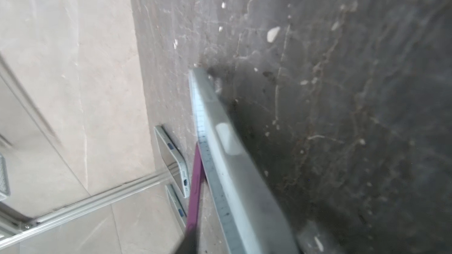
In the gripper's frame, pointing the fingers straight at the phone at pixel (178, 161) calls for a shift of 9.0 cm to the left and 10.0 cm down.
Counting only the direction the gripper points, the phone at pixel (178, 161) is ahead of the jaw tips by 19.2 cm.
